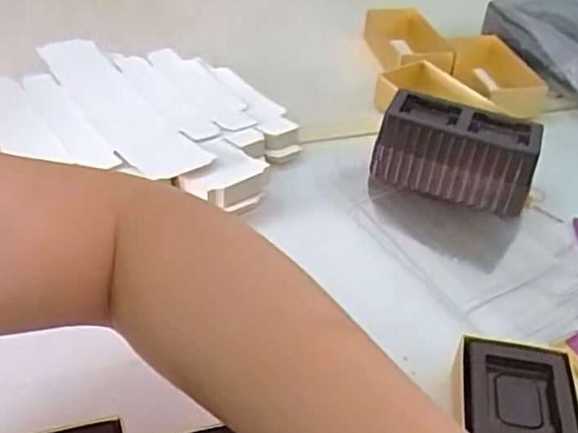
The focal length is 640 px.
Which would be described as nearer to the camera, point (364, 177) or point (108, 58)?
point (364, 177)

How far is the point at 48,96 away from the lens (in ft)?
1.80

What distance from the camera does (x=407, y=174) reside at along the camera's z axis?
0.47 m

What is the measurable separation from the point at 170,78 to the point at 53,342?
0.946ft

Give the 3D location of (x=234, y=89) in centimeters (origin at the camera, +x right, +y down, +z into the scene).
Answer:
(-4.7, -11.0, 56.1)

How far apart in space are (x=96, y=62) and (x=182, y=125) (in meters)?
0.12

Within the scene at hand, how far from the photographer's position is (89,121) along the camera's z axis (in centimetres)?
55.4

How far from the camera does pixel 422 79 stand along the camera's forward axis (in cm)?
58.8

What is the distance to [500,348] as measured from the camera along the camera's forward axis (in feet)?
1.10

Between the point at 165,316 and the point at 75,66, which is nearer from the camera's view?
the point at 165,316

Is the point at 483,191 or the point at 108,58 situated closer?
the point at 483,191

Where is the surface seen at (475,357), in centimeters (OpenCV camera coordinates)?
(9.8, 7.3, 33.7)

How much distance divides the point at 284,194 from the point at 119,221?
0.23m

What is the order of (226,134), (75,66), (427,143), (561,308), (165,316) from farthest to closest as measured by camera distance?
(75,66)
(226,134)
(427,143)
(561,308)
(165,316)

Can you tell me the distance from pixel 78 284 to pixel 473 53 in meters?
0.53

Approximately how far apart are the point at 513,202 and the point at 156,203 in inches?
11.08

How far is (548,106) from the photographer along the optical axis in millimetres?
610

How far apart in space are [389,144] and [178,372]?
0.856ft

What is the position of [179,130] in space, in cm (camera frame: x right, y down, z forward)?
(-8.7, -6.8, 51.1)

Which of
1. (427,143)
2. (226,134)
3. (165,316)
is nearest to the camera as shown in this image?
(165,316)

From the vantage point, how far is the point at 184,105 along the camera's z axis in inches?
21.14

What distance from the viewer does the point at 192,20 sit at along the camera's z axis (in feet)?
2.90

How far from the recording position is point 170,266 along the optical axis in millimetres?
249
